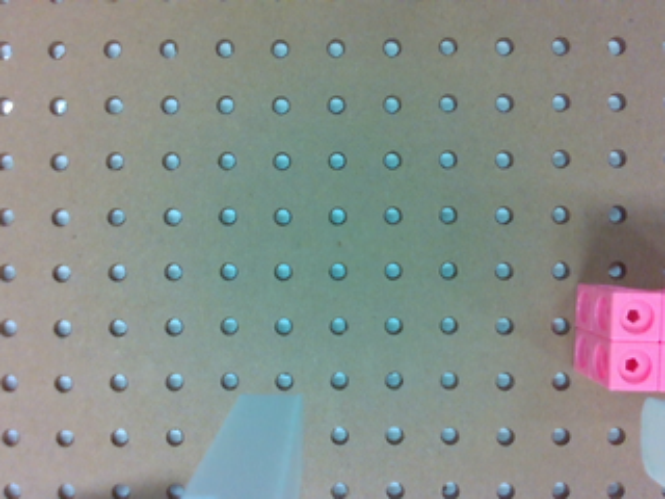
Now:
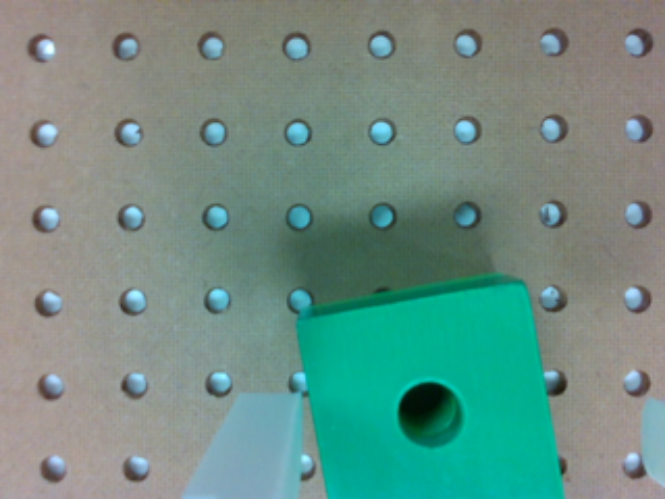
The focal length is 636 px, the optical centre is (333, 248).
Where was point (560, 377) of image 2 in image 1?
out of view
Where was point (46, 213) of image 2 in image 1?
out of view
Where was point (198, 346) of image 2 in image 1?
out of view
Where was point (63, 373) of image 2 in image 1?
out of view
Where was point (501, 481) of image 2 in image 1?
out of view
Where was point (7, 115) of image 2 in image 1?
out of view
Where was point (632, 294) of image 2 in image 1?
out of view
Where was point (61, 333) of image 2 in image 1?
out of view
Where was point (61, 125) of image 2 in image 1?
out of view
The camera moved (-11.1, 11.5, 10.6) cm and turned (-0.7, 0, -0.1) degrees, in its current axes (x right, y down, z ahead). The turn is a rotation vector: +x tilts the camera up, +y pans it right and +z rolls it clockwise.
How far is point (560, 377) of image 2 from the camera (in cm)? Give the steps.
Match in image 1: out of view, so can't triangulate
Depth ≈ 19.1 cm
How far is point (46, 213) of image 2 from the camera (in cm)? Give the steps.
Match in image 1: out of view, so can't triangulate
Depth ≈ 18.8 cm
